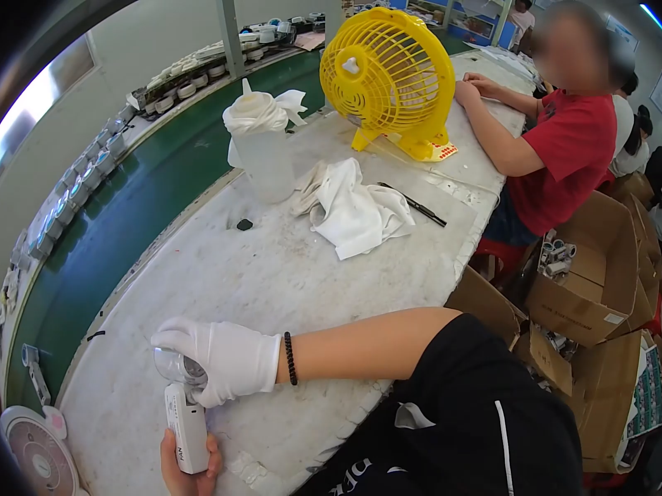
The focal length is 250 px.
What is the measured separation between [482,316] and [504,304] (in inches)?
4.27

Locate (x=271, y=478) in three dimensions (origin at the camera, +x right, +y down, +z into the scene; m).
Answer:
(-0.081, 0.277, 0.207)

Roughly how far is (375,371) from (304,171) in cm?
33.3

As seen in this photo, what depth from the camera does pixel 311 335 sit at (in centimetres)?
24.4

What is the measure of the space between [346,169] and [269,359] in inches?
10.62

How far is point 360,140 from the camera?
0.44 metres

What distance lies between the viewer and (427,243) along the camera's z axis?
0.35 meters

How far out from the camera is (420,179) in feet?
1.38

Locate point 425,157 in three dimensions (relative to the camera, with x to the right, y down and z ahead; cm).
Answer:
(17.5, -17.2, 43.3)

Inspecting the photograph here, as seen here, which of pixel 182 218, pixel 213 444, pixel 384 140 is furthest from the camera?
pixel 384 140

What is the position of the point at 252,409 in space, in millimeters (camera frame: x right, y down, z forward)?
(-100, 194, 254)

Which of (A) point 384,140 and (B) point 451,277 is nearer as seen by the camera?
(B) point 451,277

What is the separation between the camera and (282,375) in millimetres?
228

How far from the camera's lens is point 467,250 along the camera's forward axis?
351 mm

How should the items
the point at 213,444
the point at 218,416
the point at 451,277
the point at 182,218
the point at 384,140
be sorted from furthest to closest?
the point at 384,140 > the point at 182,218 > the point at 451,277 > the point at 218,416 > the point at 213,444

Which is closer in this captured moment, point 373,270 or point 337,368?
point 337,368

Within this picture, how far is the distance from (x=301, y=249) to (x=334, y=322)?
112 millimetres

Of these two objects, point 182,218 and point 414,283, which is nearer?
point 414,283

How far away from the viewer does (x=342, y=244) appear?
0.34 metres

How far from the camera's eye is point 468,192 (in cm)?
41.0

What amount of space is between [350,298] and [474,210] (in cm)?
26.8

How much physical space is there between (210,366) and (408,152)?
47.1 centimetres

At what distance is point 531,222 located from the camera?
602mm
